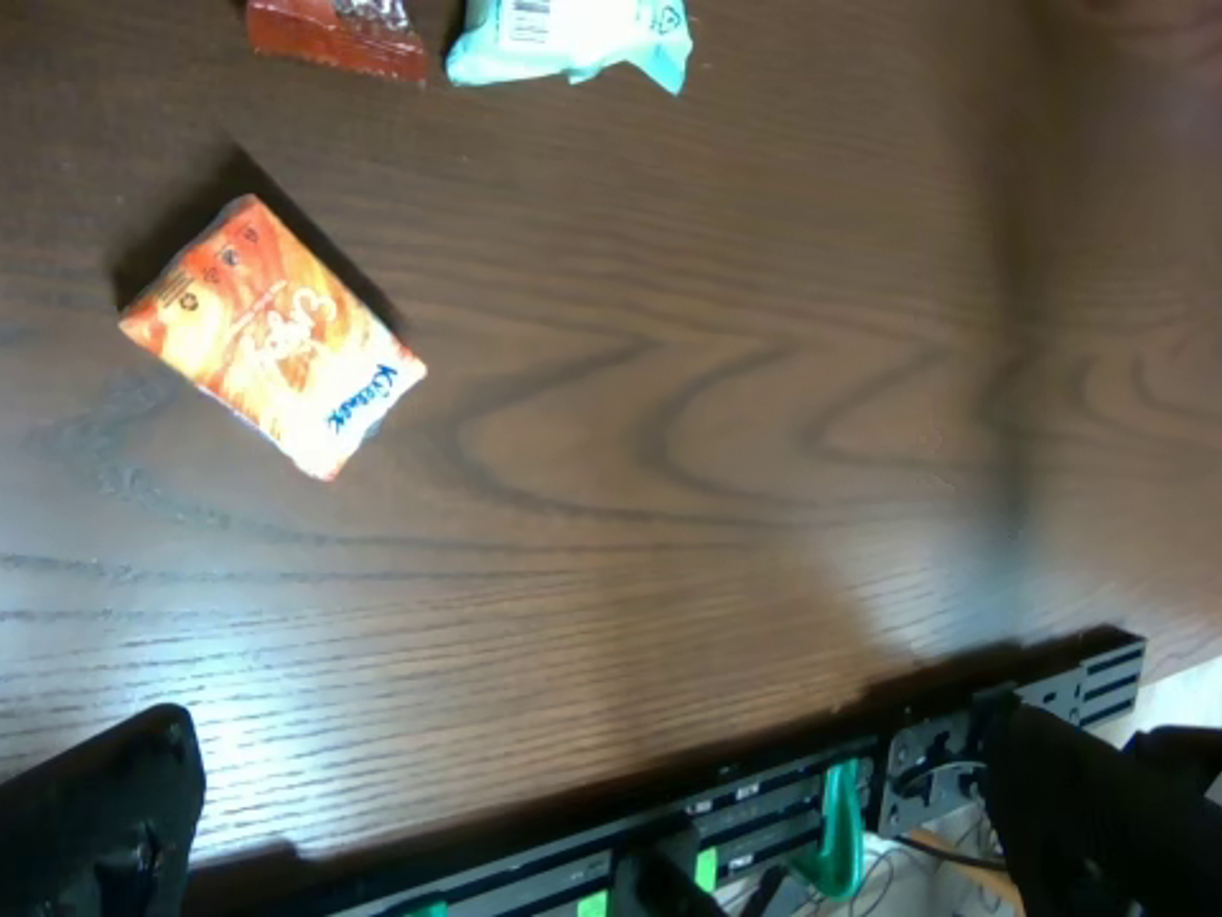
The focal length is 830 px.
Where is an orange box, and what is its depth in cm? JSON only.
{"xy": [248, 317], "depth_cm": 23.3}
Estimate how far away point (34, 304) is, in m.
0.232
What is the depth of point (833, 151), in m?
0.386
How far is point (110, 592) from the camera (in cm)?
25.5
